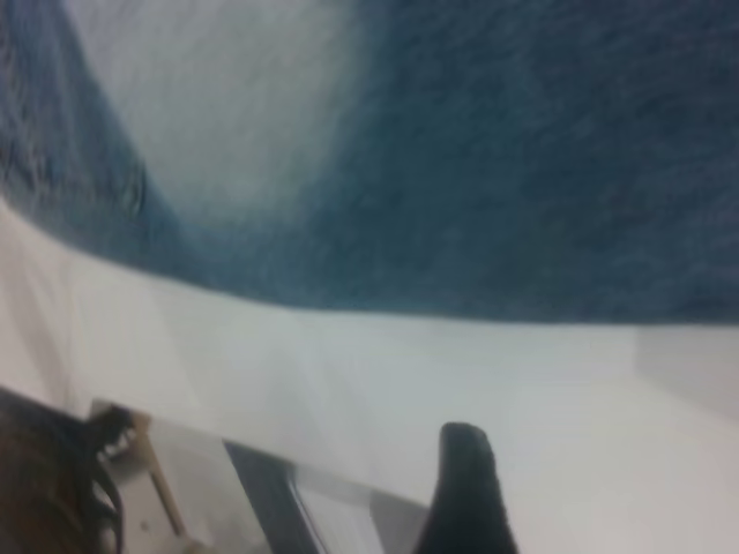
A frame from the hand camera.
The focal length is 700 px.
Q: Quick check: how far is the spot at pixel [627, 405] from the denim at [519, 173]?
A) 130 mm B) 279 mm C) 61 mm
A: C
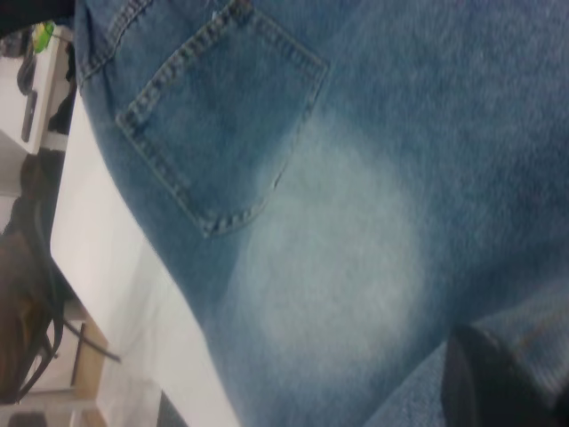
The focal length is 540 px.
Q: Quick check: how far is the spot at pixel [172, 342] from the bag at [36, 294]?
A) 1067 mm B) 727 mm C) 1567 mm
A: C
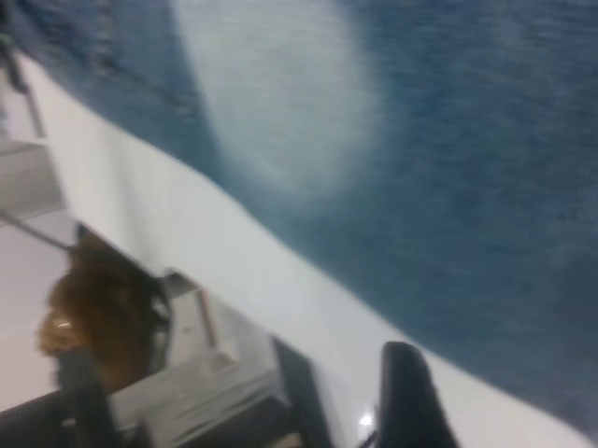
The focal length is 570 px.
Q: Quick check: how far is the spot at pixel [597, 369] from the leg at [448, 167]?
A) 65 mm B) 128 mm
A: A
